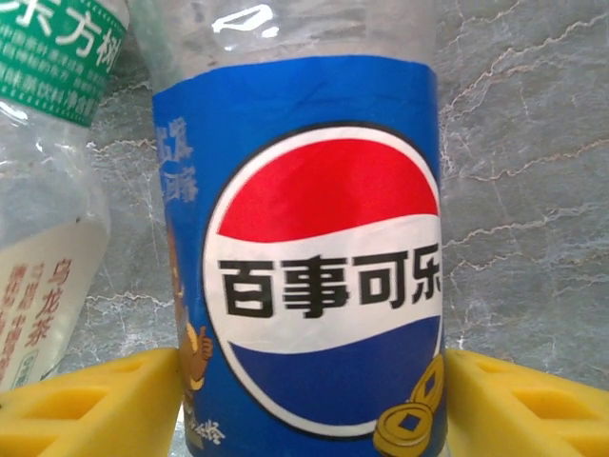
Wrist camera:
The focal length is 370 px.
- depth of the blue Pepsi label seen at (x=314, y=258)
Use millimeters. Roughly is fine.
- Approx. 69 mm
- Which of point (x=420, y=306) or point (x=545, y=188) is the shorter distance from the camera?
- Point (x=420, y=306)
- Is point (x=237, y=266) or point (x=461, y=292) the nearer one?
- Point (x=237, y=266)
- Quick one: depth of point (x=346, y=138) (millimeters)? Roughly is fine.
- Approx. 69 mm
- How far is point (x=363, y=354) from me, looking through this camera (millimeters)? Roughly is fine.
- Approx. 72 mm
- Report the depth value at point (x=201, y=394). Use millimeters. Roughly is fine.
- Approx. 77 mm
